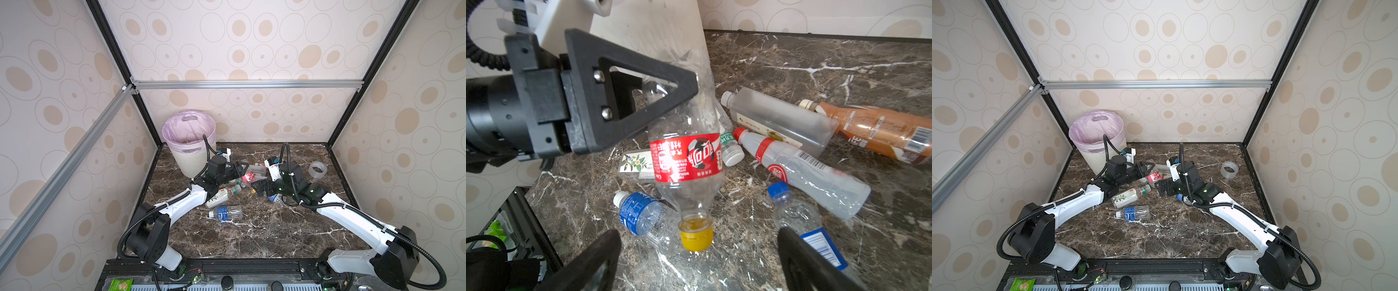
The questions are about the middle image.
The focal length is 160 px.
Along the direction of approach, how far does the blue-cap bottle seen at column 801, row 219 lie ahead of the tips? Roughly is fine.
about 3 in

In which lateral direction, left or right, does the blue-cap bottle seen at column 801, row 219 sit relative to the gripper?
right

